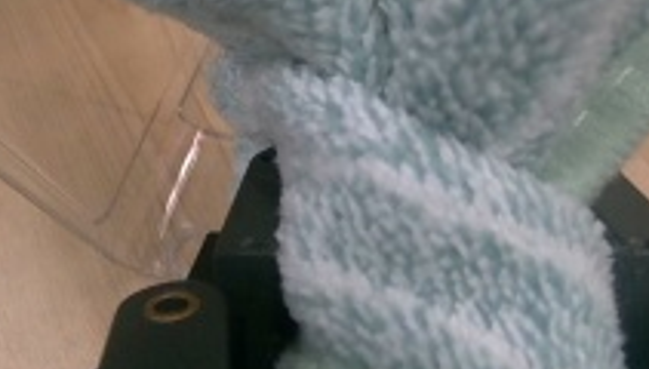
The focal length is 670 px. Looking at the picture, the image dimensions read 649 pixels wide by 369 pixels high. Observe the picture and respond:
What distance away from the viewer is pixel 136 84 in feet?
0.698

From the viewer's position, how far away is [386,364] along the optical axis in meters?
0.067

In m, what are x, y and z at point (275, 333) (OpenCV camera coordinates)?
(-0.005, 0.017, 0.078)

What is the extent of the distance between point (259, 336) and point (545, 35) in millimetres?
45

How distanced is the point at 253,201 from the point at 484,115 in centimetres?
3.3

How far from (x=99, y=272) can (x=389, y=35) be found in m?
0.142

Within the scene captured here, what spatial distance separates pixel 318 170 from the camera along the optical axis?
2.90 inches

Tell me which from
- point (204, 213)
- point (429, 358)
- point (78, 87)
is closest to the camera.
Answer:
point (429, 358)

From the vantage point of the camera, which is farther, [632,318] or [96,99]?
[96,99]

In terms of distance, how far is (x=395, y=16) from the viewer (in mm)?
71

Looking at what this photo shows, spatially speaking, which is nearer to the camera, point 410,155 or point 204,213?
point 410,155

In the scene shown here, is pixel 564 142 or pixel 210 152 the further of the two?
pixel 210 152

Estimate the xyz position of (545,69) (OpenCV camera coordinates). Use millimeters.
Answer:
(22, -11, 64)

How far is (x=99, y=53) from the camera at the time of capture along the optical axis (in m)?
0.218

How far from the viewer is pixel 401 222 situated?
6.8 cm

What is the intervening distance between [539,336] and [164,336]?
37 millimetres

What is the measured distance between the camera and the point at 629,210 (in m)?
0.081

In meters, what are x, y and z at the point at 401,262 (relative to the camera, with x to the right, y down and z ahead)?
(0.008, 0.008, 0.068)

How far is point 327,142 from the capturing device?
73mm

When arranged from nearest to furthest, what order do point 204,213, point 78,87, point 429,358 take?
point 429,358
point 204,213
point 78,87

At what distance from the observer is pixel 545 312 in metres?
0.065
